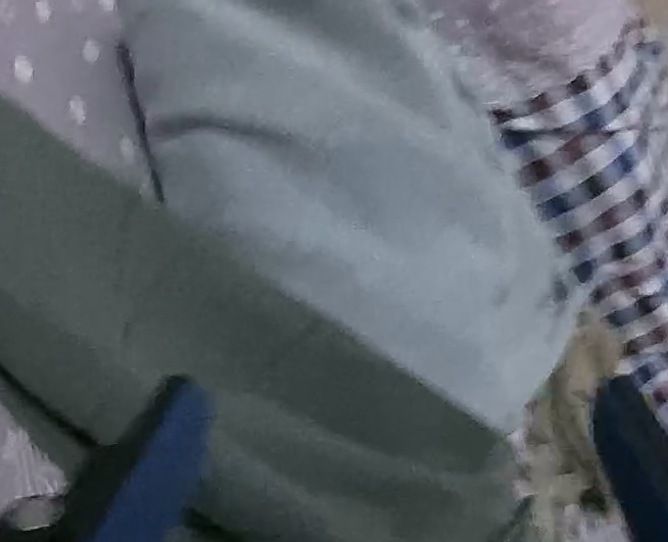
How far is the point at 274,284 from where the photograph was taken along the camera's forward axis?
214 millimetres

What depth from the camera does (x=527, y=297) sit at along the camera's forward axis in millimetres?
330

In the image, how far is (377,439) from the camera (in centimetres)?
22.5

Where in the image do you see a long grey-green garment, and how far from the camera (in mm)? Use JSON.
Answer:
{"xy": [20, 166], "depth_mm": 159}

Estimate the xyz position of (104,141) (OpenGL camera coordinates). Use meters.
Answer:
(-0.092, 0.050, -0.235)

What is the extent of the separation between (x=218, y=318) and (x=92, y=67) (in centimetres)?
12.1

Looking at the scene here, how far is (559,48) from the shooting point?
616 millimetres

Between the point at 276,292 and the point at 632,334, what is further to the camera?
the point at 632,334

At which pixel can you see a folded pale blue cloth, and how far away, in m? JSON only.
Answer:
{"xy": [327, 166], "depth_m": 0.230}

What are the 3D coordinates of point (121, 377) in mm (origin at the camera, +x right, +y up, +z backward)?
(-56, -28, -157)

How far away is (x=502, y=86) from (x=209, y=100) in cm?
50.5

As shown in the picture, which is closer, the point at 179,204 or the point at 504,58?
the point at 179,204

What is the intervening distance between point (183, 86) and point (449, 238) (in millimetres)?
122

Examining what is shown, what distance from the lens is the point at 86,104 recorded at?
229 mm

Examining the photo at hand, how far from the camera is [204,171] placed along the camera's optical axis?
22.7 centimetres

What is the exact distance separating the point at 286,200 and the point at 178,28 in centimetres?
7.8

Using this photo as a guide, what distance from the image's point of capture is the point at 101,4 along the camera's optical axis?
248 mm

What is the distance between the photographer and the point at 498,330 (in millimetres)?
270

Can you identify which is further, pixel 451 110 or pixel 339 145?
pixel 451 110
